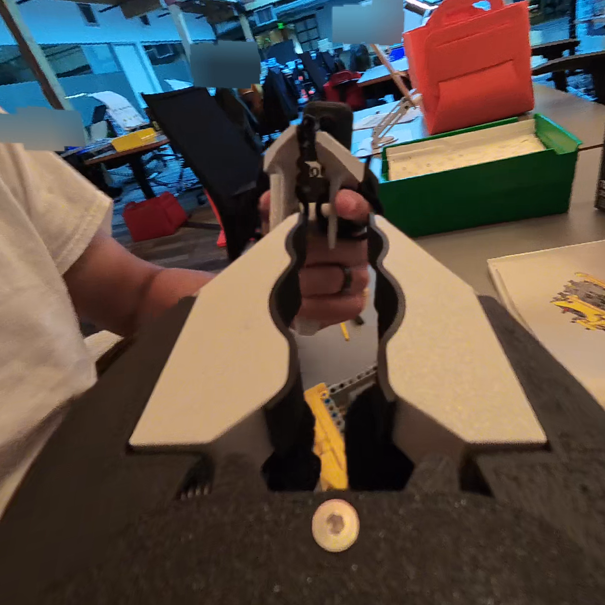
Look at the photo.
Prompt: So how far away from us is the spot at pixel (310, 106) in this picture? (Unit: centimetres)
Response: The spot at pixel (310, 106) sits about 31.7 centimetres away.

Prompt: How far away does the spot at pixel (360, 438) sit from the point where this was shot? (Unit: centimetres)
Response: Roughly 28.2 centimetres from the viewpoint.

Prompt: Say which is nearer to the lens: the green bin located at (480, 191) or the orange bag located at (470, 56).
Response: The green bin is the nearer one.

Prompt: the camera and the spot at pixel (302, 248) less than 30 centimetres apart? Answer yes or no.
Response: Yes

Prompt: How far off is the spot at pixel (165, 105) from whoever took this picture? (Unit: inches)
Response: 44.4 inches, roughly.

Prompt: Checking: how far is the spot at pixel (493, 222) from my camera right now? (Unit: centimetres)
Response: About 54.2 centimetres.

